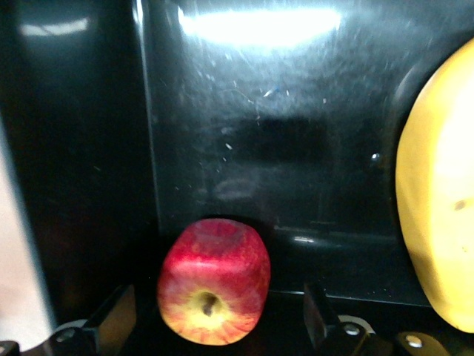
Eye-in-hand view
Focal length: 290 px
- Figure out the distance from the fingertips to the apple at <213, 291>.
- Around 13 millimetres
